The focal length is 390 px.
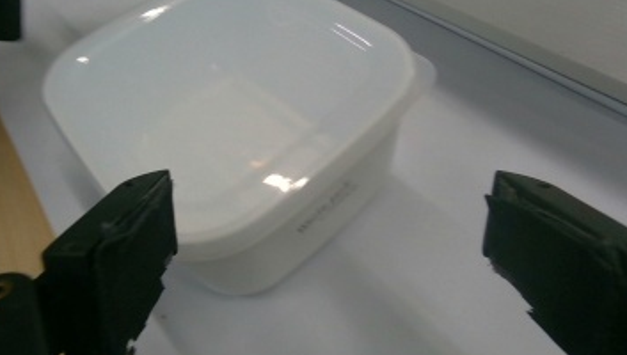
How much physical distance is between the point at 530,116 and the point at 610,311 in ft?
0.511

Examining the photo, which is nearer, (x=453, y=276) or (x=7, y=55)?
(x=453, y=276)

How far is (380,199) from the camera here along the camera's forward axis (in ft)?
0.593

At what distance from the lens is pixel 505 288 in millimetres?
156

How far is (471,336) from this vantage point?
14.8cm

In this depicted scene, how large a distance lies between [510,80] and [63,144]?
0.832ft

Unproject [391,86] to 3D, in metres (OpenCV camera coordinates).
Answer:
(0.027, -0.031, 0.132)

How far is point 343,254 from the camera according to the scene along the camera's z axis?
169 mm

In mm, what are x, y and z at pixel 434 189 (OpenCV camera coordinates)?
(56, 5, 181)

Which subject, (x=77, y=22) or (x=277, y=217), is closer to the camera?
(x=277, y=217)

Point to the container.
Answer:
[231, 123]

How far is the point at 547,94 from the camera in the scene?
20.3 cm

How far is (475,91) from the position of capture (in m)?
0.210

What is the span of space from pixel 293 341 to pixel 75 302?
107 millimetres

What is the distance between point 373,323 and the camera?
153 mm

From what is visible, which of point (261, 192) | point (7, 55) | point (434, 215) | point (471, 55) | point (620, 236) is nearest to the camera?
point (620, 236)

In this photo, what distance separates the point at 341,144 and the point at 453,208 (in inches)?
3.13

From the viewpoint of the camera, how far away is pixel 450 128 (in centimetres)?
19.8
